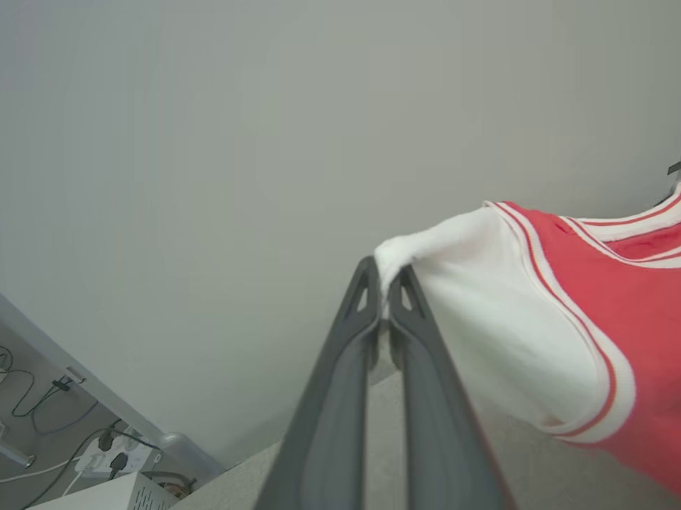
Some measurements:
Q1. What's the camera's distance to point (294, 368) in cm? Just the number.
A1. 62.6

Q2. Based on this photo, what's the distance between point (294, 368) and point (59, 279) in cm? Just the number.
A2. 36.4

Q3. Give me the range from the camera to point (59, 279). I need it in cm. Just the number.
A3. 45.5

Q4. Depth to point (482, 193), please. I need it in cm. Just the number.
A4. 54.9

Q5. How far is point (357, 123) from where the picture was taken in cm? Just the number.
A5. 44.7

Q6. What's the depth of point (569, 89) in this frame in cm? Just the number.
A6. 49.8

Q7. Give the 3D distance separating point (572, 132) and point (38, 105). I need it in cm. Just the number.
A7. 72.1

